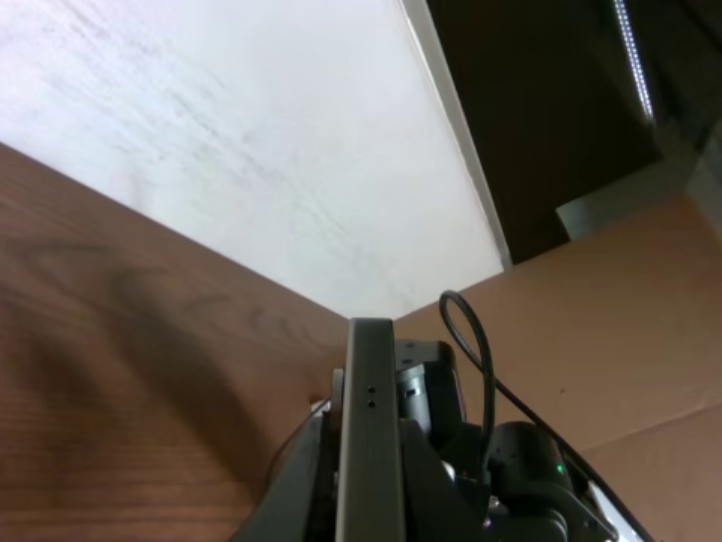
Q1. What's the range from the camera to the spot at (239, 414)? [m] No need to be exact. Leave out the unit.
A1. 0.59

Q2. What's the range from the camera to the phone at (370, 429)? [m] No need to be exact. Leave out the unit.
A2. 0.08

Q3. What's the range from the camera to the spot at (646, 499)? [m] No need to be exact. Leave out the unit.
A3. 0.87

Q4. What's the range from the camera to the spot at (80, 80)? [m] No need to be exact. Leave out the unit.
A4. 0.41

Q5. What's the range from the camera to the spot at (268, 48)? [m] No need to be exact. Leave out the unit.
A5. 0.43

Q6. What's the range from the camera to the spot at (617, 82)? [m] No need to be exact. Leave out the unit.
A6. 0.74

